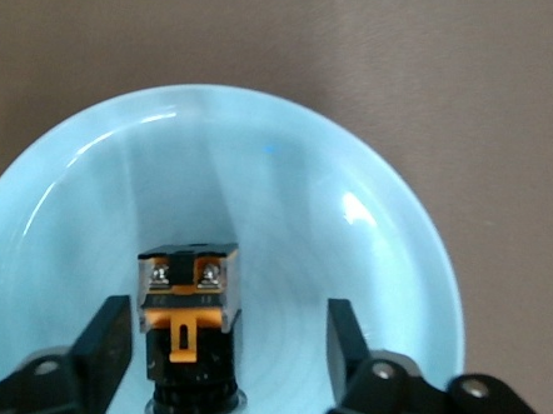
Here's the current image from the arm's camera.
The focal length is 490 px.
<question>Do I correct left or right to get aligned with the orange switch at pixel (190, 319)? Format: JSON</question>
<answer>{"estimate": "left"}</answer>
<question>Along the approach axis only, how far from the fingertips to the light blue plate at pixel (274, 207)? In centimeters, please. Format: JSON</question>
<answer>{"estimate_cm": 1.8}</answer>
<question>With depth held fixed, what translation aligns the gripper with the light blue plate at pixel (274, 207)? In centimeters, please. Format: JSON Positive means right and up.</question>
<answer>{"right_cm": 1.5, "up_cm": 3.5}</answer>
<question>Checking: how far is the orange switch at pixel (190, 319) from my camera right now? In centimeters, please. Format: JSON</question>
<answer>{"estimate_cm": 15.1}</answer>
